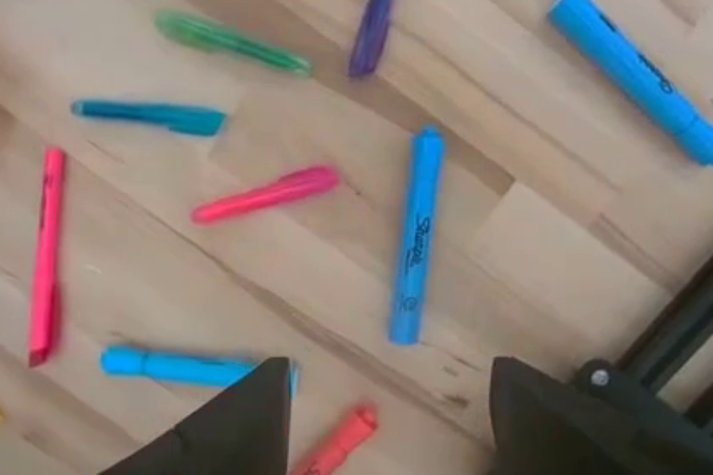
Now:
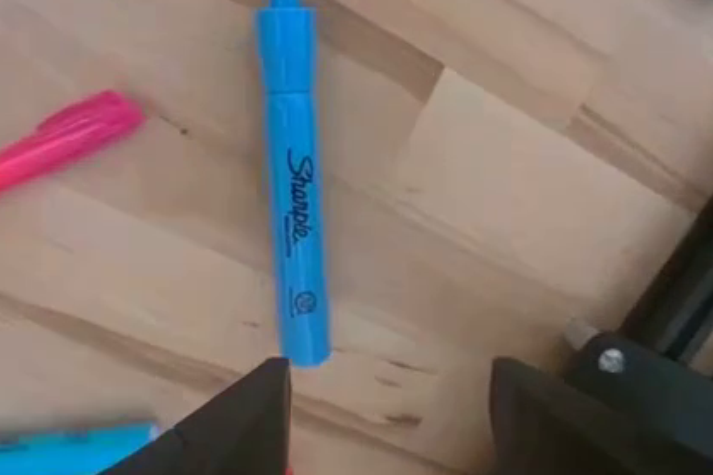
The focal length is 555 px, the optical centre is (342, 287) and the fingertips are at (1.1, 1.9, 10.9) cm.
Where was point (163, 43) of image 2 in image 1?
[358, 145]
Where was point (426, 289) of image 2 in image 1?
[487, 314]
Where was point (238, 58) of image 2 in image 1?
[398, 159]
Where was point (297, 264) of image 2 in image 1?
[409, 280]
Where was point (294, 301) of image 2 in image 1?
[403, 302]
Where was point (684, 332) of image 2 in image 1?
[654, 368]
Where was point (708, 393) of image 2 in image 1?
[667, 413]
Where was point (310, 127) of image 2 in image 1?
[432, 201]
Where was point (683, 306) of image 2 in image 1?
[654, 352]
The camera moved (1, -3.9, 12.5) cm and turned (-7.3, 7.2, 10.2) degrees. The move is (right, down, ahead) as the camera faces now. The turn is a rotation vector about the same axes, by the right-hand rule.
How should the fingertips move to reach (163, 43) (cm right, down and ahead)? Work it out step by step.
Same point in image 1: (358, 145)
Lens distortion: small
Corrected for the turn = (358, 145) rotated by (7.3, -7.2, -10.2) degrees = (254, 71)
Disparity in x = 254 - 163 = 91 px
Pixels from centre = 254 - 342 = -88 px
Depth = (focal length * move right - pixels from centre * move ahead) / disparity = (555 * 1 - (-88) * 12.5) / 91 = (555 - (-1100)) / 91 = 1655 / 91 = 18.2 cm
Right of the camera = (x - centre x) * depth / focal length = (163 - 342) * 18.2 / 555 = -5.9 cm
Down from the camera = (y - centre y) * depth / focal length = (43 - 287) * 18.2 / 555 = -8.0 cm
From the fingertips = (right, down, depth) - fingertips = (-5.9, -8.0, 18.2) - (1.1, 1.9, 10.9) = (-7.0, -9.9, 7.3) cm
Between the fingers? no
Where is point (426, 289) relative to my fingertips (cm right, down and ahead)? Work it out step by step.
Same point in image 1: (487, 314)
Lens distortion: small
Corrected for the turn = (487, 314) rotated by (7.3, -7.2, -10.2) degrees = (411, 224)
Disparity in y = 224 - 289 = -65 px
Pixels from centre = 224 - 287 = -63 px
Depth = (focal length * move down - pixels from centre * move ahead) / disparity = (555 * (-3.9) - (-63) * 12.5) / (-65) = (-2164.5 - (-787.5)) / (-65) = -1377 / (-65) = 21.2 cm
Right of the camera = (x - centre x) * depth / focal length = (426 - 342) * 21.2 / 555 = 3.2 cm
Down from the camera = (y - centre y) * depth / focal length = (289 - 287) * 21.2 / 555 = 0.1 cm
From the fingertips = (right, down, depth) - fingertips = (3.2, 0.1, 21.2) - (1.1, 1.9, 10.9) = (2.1, -1.8, 10.3) cm
Between the fingers? no
